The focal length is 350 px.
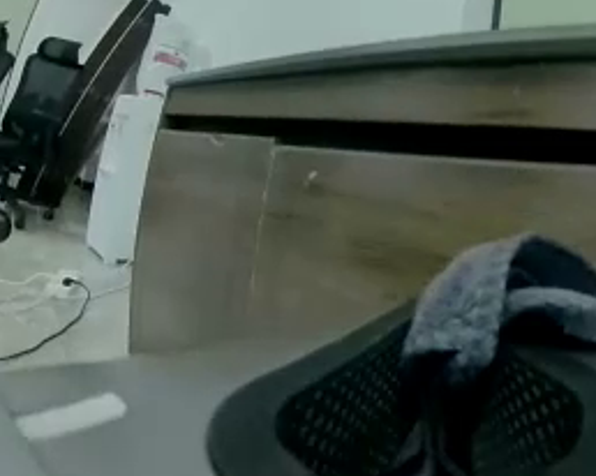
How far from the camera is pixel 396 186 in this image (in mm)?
255

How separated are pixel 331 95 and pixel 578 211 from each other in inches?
9.37

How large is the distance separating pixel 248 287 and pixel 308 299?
0.318ft

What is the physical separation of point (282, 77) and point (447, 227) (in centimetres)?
25.6

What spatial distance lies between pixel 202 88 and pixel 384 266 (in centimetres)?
42.2

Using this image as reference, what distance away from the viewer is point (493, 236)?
0.197 m

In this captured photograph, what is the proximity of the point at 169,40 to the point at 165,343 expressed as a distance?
167.4 cm

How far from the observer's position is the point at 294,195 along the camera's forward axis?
0.347 m

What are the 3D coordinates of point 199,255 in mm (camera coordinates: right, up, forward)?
(-128, -24, 491)

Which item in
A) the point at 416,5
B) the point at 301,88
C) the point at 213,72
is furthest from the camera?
the point at 416,5

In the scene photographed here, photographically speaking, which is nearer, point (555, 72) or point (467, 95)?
point (555, 72)

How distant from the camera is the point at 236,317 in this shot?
0.420 meters

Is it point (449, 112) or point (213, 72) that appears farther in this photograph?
point (213, 72)

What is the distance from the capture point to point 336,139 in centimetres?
31.8

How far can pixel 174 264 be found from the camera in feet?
1.812

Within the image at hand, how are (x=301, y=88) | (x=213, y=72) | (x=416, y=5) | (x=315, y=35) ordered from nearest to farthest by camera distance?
1. (x=301, y=88)
2. (x=213, y=72)
3. (x=416, y=5)
4. (x=315, y=35)

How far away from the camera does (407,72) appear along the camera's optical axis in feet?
0.798

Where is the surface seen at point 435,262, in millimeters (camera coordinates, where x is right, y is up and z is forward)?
(91, -20, 230)

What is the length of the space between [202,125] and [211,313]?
0.264 m

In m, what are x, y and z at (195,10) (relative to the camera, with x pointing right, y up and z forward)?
(-0.778, 1.391, 2.054)

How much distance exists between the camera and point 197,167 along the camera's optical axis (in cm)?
51.3

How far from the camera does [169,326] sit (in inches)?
22.13

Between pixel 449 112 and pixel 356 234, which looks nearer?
pixel 449 112
